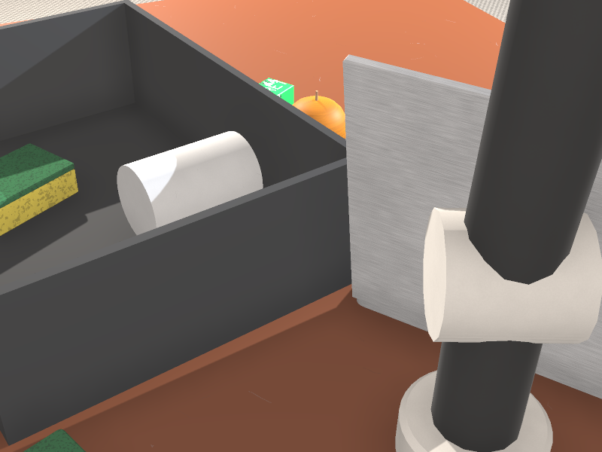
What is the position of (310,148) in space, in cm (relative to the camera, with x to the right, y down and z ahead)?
(0.8, -6.3, 66.4)

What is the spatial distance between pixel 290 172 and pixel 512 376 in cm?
30.4

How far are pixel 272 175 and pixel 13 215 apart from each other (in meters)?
0.232

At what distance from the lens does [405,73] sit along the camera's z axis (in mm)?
484

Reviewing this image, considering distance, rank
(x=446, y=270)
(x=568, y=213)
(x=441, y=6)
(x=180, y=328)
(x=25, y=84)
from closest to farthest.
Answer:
(x=568, y=213)
(x=446, y=270)
(x=180, y=328)
(x=25, y=84)
(x=441, y=6)

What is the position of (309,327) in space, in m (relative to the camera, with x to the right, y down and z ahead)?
(0.007, 0.079, 0.634)

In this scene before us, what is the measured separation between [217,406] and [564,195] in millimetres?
296

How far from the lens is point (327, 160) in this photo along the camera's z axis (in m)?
0.649

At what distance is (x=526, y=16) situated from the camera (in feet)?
1.085

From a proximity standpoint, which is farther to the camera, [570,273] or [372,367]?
[372,367]

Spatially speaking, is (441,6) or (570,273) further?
(441,6)

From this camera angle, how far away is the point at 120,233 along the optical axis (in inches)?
28.51

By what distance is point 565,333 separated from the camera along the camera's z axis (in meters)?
0.429

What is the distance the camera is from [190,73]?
79.3cm

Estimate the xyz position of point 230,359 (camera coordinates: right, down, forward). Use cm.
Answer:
(-5.2, 9.9, 60.3)

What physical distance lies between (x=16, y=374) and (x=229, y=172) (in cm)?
25.2

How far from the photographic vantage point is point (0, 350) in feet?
1.618

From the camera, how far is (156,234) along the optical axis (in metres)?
0.526

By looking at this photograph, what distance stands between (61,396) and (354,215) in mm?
236

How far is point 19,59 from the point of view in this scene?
82.6 centimetres

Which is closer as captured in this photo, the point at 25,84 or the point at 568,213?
the point at 568,213

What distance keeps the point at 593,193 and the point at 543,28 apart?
169 millimetres

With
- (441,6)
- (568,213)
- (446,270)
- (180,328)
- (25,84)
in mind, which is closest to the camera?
(568,213)
